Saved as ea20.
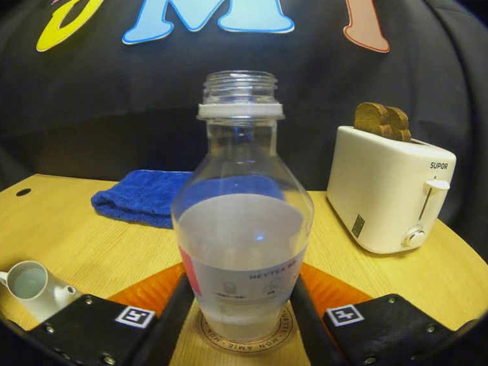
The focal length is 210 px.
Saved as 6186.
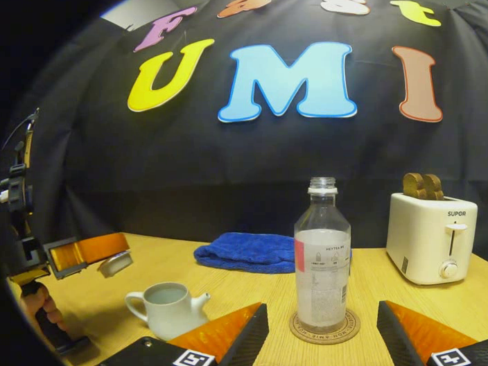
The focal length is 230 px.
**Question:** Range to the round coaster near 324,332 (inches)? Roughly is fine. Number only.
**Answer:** 7

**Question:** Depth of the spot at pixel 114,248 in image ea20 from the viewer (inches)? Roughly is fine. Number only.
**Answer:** 9

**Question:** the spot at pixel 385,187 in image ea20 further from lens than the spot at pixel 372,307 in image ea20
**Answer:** yes

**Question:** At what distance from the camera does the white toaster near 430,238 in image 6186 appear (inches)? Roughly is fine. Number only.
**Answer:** 9

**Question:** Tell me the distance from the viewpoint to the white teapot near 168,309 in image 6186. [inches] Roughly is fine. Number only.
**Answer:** 8

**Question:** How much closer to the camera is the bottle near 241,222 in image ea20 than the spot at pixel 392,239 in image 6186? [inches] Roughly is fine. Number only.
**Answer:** 11

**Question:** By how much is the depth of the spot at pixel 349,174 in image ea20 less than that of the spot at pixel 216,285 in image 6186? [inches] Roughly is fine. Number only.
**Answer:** 3

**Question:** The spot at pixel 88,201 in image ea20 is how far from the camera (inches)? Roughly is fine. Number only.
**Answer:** 14

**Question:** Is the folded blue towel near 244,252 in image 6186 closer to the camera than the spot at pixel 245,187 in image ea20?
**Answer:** no

